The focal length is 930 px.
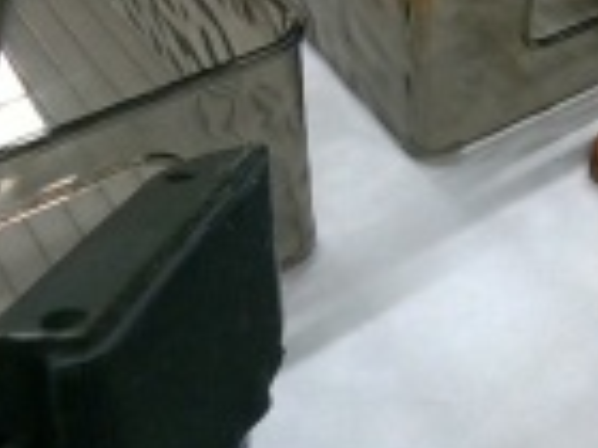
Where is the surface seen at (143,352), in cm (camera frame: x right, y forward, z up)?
(-1.1, 7.4, -0.9)

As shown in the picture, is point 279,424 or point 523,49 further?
point 523,49

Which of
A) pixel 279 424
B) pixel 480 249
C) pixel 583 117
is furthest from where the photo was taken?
pixel 583 117

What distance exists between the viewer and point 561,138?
28.1 centimetres

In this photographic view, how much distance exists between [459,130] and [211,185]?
0.193 metres

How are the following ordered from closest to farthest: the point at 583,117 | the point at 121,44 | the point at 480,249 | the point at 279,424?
the point at 279,424 < the point at 480,249 < the point at 583,117 < the point at 121,44

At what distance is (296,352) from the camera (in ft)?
0.792

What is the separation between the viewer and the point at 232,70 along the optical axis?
19.7 cm

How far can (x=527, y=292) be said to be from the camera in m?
0.245

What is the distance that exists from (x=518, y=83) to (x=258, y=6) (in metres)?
0.089

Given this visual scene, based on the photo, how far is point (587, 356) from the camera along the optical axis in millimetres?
230

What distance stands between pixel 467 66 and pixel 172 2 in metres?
0.086

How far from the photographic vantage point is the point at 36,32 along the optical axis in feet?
1.085

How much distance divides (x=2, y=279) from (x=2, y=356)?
0.198 metres

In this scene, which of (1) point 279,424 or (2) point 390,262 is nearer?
(1) point 279,424

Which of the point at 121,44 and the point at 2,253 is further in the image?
the point at 121,44

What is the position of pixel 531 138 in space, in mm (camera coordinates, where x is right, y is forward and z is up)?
(72, 282, 26)

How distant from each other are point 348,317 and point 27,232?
0.291 feet

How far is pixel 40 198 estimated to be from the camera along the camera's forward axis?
196 millimetres

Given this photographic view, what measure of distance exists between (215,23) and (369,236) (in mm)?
71

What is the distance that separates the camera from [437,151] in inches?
10.89

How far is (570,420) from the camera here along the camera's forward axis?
219 millimetres

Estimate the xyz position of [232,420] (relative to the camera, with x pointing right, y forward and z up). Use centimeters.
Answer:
(-0.5, 9.1, -1.8)
